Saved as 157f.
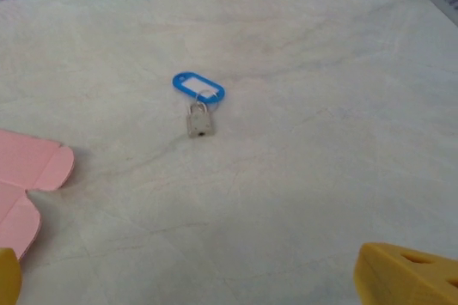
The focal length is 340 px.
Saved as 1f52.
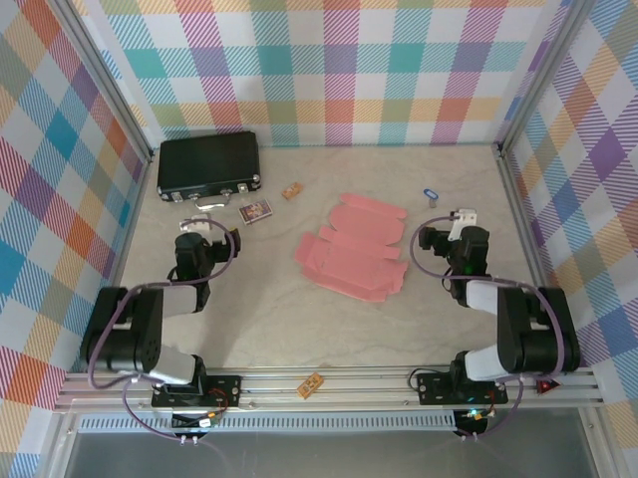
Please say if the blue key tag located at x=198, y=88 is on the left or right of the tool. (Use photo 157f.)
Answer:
Right
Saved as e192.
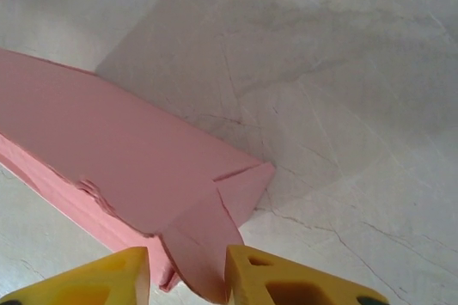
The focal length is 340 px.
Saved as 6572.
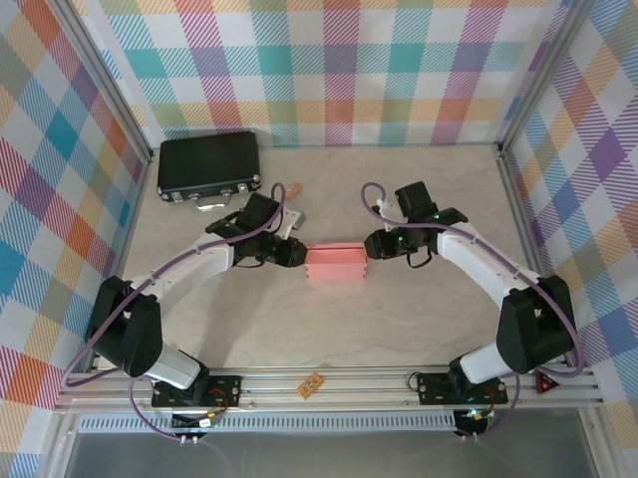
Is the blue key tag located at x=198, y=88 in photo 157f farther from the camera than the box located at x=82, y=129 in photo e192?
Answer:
Yep
